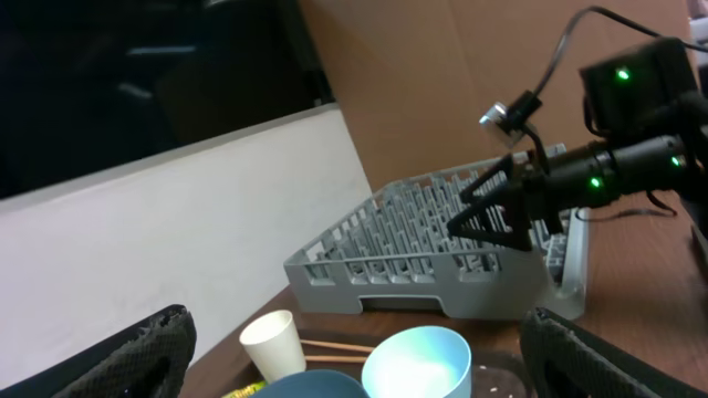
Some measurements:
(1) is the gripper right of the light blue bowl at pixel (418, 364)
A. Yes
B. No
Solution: B
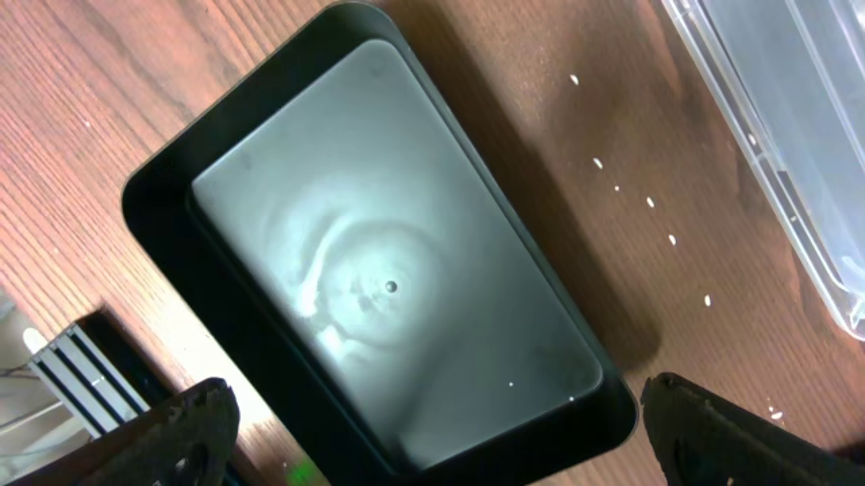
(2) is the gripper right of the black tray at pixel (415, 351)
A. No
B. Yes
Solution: B
